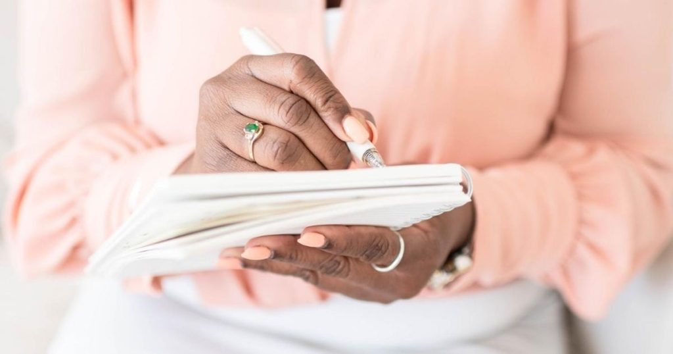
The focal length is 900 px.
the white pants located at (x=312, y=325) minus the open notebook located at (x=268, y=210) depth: 0.250 m
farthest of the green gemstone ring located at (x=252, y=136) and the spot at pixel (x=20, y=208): the spot at pixel (x=20, y=208)
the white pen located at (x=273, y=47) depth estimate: 0.480 m
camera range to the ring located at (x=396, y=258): 0.490 m
